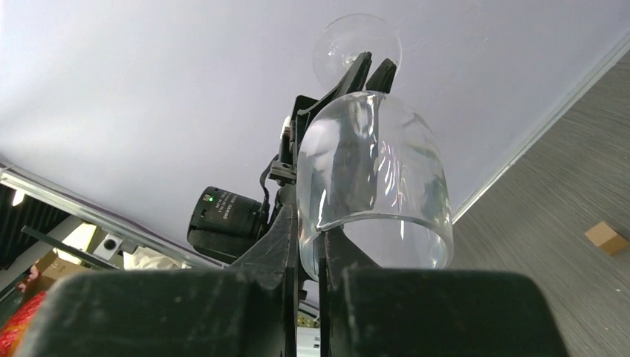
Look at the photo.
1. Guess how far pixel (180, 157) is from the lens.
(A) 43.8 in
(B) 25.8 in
B
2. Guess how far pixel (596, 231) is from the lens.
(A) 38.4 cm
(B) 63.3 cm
A
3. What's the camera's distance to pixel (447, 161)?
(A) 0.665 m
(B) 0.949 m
A
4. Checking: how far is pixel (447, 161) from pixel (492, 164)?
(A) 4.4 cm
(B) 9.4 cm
B
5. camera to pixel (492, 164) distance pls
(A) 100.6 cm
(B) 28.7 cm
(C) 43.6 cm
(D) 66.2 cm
D
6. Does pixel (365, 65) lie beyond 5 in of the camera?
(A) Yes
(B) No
A
